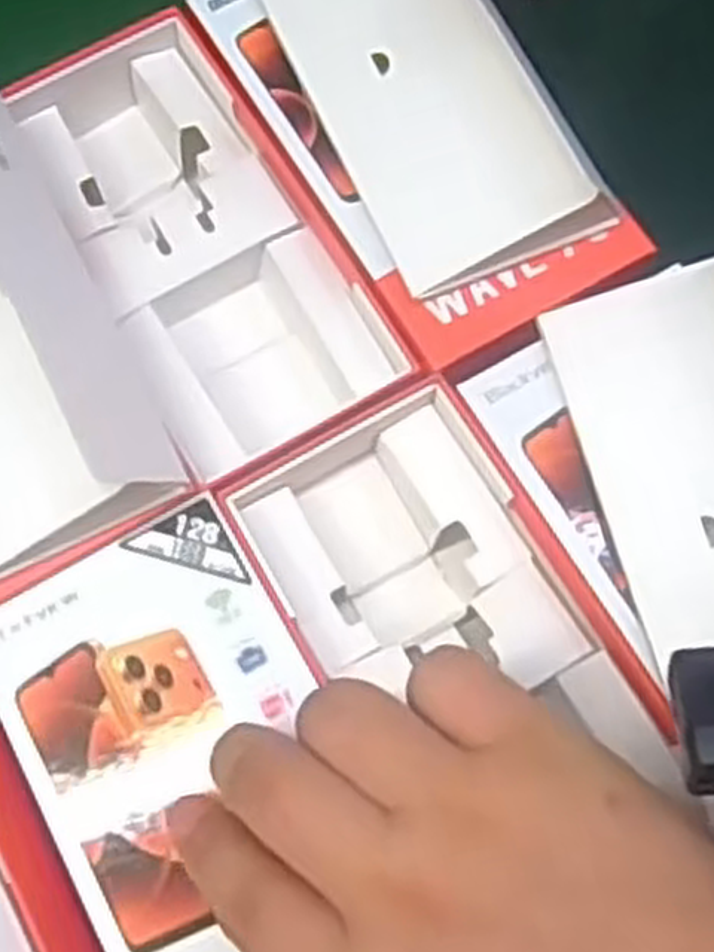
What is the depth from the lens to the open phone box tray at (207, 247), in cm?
43.3
